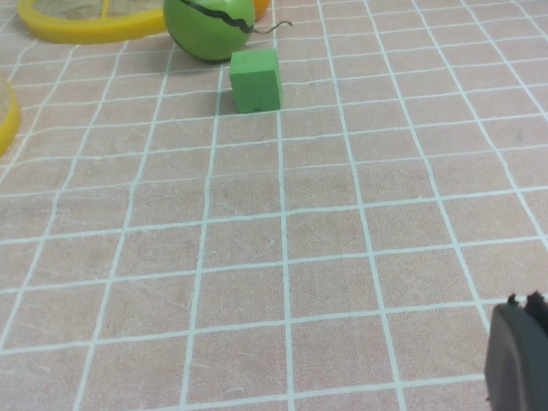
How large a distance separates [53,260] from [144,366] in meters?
0.102

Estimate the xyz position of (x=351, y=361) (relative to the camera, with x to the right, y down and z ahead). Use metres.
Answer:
(0.037, 0.074, 0.246)

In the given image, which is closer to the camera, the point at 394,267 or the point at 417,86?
the point at 394,267

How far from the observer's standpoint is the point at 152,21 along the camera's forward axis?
528mm

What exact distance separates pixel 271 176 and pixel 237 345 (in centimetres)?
13.0

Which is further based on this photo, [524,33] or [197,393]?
[524,33]

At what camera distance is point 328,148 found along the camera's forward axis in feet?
1.210

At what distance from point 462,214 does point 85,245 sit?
0.745 ft

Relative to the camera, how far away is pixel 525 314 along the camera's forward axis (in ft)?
0.323

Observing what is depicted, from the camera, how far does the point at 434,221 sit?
30.5 centimetres

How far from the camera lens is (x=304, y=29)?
1.676 feet

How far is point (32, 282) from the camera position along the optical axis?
12.20 inches

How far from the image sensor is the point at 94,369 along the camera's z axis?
0.263m

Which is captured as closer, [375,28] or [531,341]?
[531,341]

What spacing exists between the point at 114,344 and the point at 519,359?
227 millimetres

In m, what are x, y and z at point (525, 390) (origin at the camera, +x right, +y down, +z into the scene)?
(0.039, 0.029, 0.079)

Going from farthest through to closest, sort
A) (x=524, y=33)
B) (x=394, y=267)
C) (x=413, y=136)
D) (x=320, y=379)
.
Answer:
(x=524, y=33)
(x=413, y=136)
(x=394, y=267)
(x=320, y=379)

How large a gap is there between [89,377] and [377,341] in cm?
14.0

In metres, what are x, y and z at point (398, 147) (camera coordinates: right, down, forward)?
(0.087, -0.040, 0.361)

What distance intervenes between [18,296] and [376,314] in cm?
19.8

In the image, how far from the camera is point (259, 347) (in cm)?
25.9

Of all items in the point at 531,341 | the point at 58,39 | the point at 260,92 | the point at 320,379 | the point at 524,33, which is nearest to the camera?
the point at 531,341

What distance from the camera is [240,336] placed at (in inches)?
10.43
